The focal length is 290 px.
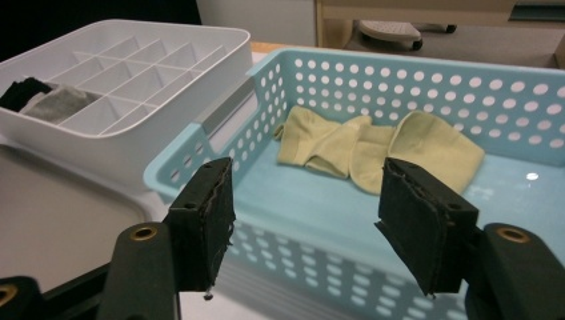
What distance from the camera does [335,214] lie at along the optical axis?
245mm

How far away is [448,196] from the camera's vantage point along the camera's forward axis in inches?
2.94

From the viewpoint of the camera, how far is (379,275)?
0.139 metres

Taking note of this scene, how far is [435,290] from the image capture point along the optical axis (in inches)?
2.90

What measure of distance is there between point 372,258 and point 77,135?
0.811 feet

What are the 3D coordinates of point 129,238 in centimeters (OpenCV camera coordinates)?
(-3.4, 1.8, 6.5)

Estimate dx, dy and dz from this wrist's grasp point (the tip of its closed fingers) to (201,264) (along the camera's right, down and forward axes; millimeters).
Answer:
(-29, 20, -39)

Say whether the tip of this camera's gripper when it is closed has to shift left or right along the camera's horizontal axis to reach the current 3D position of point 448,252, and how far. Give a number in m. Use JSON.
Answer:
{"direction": "right", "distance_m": 0.032}

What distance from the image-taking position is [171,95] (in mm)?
341

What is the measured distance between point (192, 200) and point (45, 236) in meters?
0.276

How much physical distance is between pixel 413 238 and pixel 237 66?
12.17 inches

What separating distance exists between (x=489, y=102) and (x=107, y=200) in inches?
14.48

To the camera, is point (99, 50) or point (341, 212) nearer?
point (341, 212)

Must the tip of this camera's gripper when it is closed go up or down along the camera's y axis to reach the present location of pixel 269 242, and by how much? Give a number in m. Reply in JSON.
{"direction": "down", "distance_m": 0.041}

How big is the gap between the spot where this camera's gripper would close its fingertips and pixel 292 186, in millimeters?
161

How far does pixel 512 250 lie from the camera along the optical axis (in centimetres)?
6.1

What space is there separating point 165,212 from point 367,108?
22.6 cm

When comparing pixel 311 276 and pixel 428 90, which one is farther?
pixel 428 90

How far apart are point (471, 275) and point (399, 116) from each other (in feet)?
0.816

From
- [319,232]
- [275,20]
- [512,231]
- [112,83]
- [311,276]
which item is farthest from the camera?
[275,20]

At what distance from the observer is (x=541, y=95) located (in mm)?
231

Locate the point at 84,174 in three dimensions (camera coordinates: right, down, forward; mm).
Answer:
(-218, 16, 318)

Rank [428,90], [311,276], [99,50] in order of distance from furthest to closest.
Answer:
1. [99,50]
2. [428,90]
3. [311,276]

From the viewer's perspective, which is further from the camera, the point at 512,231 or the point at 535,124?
the point at 535,124

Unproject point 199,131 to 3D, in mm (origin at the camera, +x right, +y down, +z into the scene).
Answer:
(-63, -22, 221)

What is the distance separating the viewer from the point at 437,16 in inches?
48.53

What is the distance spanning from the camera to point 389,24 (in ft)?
5.818
